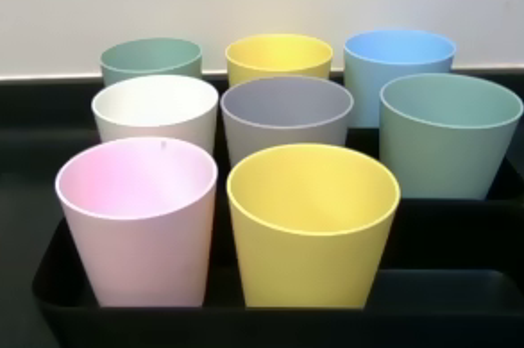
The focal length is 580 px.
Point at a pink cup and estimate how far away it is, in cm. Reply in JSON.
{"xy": [136, 184], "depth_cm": 30.6}
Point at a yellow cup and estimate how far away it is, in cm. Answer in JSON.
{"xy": [315, 193], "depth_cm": 29.7}
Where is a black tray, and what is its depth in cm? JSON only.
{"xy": [510, 295], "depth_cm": 31.6}
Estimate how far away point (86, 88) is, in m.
0.497
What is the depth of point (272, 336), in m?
0.270
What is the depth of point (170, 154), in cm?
29.7
